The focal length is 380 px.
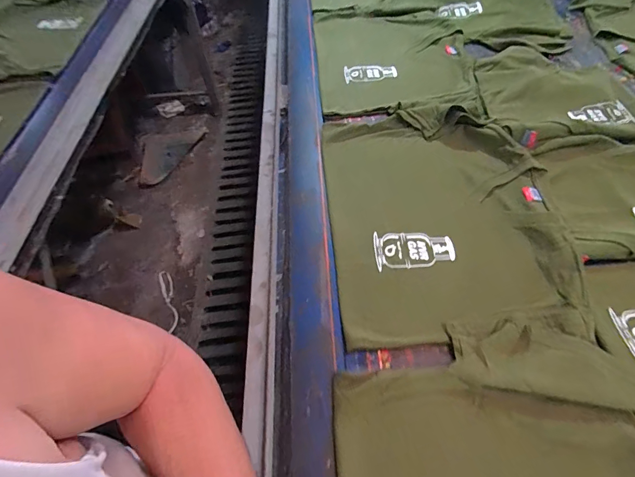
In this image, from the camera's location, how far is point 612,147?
2.302 feet

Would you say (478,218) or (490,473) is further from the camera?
(478,218)

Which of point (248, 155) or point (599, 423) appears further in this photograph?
point (248, 155)

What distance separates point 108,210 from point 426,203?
172.4 cm

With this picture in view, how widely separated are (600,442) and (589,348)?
4.37 inches

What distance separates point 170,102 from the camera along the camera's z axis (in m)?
2.36

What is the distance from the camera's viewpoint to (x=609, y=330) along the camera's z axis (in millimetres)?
514

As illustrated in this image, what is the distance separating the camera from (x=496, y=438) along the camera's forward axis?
17.85 inches

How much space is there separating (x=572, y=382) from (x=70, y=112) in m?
1.09

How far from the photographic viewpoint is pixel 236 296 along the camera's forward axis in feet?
5.33

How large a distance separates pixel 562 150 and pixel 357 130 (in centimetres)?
38.7

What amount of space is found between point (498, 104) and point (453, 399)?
0.63m

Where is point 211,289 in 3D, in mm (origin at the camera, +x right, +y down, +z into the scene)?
(-467, 225, 1657)

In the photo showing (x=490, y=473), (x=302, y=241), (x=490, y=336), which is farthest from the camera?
(x=302, y=241)

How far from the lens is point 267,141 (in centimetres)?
80.4

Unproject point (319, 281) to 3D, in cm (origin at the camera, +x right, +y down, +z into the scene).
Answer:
(0.4, 6.7, 59.2)

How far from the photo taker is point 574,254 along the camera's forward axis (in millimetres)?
557

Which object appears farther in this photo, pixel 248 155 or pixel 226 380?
pixel 248 155

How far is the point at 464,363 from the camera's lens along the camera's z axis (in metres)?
0.49

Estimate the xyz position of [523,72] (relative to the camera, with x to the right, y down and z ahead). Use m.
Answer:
(0.461, -0.372, 0.845)

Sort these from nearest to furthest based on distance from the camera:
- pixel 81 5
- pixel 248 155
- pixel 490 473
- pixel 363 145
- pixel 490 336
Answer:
1. pixel 490 473
2. pixel 490 336
3. pixel 363 145
4. pixel 81 5
5. pixel 248 155

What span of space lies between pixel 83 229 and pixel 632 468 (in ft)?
6.98

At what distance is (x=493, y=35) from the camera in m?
0.96
